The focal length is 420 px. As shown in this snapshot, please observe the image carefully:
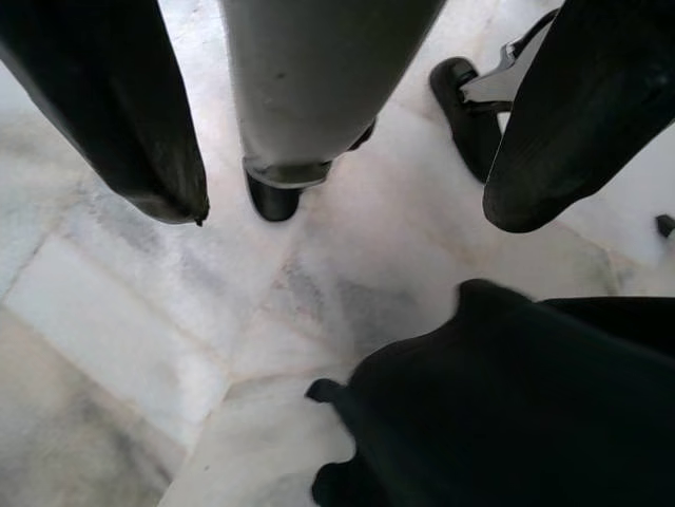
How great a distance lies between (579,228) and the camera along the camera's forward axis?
620 millimetres

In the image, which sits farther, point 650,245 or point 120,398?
point 650,245

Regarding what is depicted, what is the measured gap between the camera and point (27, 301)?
1.675 ft

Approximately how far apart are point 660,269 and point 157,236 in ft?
2.405

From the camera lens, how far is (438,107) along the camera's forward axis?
589mm

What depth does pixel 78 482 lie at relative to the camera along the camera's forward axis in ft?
1.710

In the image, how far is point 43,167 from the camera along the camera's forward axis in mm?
513

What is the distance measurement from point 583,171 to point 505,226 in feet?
0.083

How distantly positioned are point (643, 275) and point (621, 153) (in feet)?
2.307

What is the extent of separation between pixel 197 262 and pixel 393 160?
295 millimetres

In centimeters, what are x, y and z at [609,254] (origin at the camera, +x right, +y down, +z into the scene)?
(40.5, -1.3, 62.7)

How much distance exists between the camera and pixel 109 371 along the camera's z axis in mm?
525

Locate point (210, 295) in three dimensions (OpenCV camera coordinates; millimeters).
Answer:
(-165, 42, 542)

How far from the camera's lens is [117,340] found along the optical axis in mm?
526

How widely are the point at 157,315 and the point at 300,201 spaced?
0.766 ft

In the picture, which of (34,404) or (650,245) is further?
(650,245)

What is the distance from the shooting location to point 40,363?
513mm

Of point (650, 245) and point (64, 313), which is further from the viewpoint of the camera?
point (650, 245)

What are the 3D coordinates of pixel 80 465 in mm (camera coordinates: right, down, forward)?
(-322, 253, 521)

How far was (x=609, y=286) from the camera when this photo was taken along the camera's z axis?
626 mm

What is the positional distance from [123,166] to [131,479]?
591 mm
